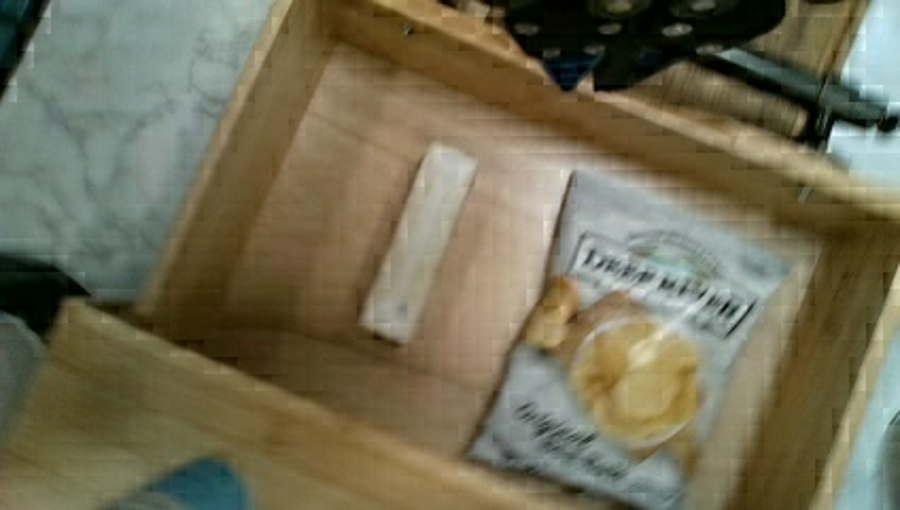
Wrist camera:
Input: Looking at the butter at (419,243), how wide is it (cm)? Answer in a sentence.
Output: The butter at (419,243) is approximately 3.0 centimeters in width.
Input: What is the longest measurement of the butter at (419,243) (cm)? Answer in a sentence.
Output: The real-world length of the butter at (419,243) comes to approximately 11.7 centimeters.
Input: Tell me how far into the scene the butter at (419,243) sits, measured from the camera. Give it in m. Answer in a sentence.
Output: In this image, the depth of the butter at (419,243) is roughly 0.378 meters.
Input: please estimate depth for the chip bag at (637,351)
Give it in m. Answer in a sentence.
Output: In camera coordinates, the chip bag at (637,351) has a depth of 0.361 meters.
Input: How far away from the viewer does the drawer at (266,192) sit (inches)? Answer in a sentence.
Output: The drawer at (266,192) lies at roughly 16.1 inches from the camera.
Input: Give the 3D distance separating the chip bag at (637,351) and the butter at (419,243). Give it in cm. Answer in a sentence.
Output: The butter at (419,243) lies at a distance from the chip bag at (637,351) of about 13.7 centimeters.
